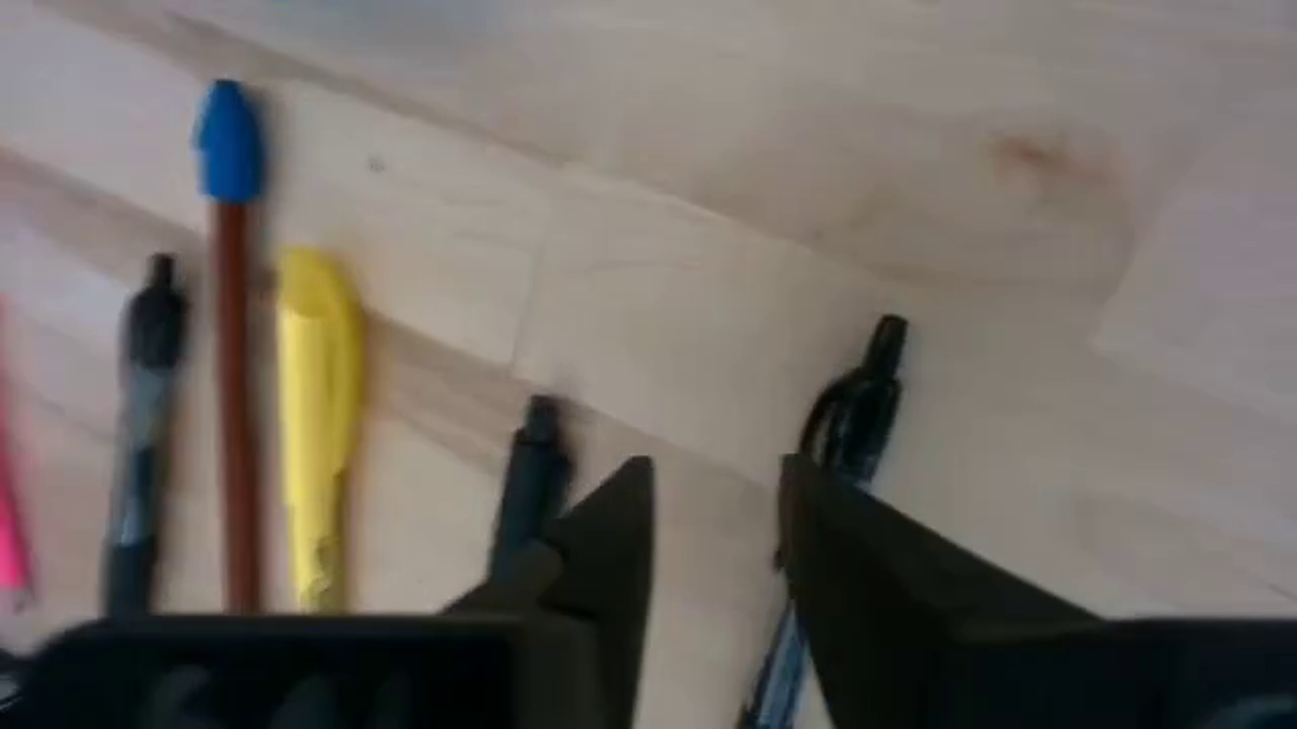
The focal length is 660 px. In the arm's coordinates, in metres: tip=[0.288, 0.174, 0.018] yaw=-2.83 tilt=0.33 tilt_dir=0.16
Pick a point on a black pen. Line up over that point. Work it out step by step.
Black pen: pixel (155, 312)
Going straight down, the gripper lands at: (736, 436)
Gap right in the image ~ -0.145 m
Gap up in the image ~ 0.014 m
Image right, in the arm's axes = (cos(yaw), sin(yaw)) = (cos(-2.83), sin(-2.83)) = (-0.952, -0.307)
Image up, in the arm's axes = (-sin(yaw), cos(yaw)) = (0.307, -0.952)
Move = gap right * image right + gap up * image up = -0.145 * (-0.952, -0.307) + 0.014 * (0.307, -0.952) = (0.142, 0.031) m
Target = tip + move = (0.288, 0.174) + (0.142, 0.031) = (0.430, 0.205) m
Distance to move = sqrt(0.142**2 + 0.031**2) = 0.145 m
Lined up to begin with (within 0.02 m)? 0.145 >= 0.02, so no
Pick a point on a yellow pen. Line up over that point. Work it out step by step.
Yellow pen: pixel (321, 347)
Going straight down, the gripper lands at: (736, 436)
Gap right in the image ~ -0.090 m
Gap up in the image ~ 0.012 m
Image right, in the arm's axes = (cos(yaw), sin(yaw)) = (cos(-2.83), sin(-2.83)) = (-0.952, -0.307)
Image up, in the arm's axes = (-sin(yaw), cos(yaw)) = (0.307, -0.952)
Move = gap right * image right + gap up * image up = -0.090 * (-0.952, -0.307) + 0.012 * (0.307, -0.952) = (0.089, 0.016) m
Target = tip + move = (0.288, 0.174) + (0.089, 0.016) = (0.377, 0.190) m
Distance to move = sqrt(0.089**2 + 0.016**2) = 0.090 m
Lined up to begin with (within 0.02 m)? 0.090 >= 0.02, so no
